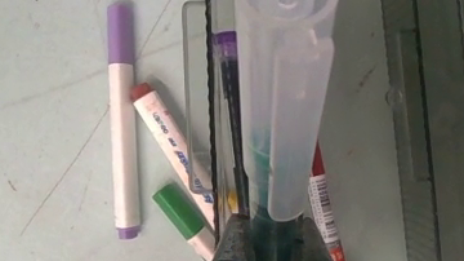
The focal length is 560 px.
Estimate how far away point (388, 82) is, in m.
0.309
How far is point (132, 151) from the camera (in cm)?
29.6
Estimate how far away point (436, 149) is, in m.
0.241
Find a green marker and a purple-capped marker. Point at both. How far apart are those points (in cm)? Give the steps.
Green marker: at (169, 198), depth ≈ 29.7 cm
Purple-capped marker: at (119, 13), depth ≈ 29.0 cm
Gap across the image ≈ 10.0 cm
Depth gap = 29.7 - 29.0 = 0.7 cm
Distance = sqrt(gap across the image^2 + depth gap^2) = sqrt(10.0^2 + 0.7^2) = 10.0 cm
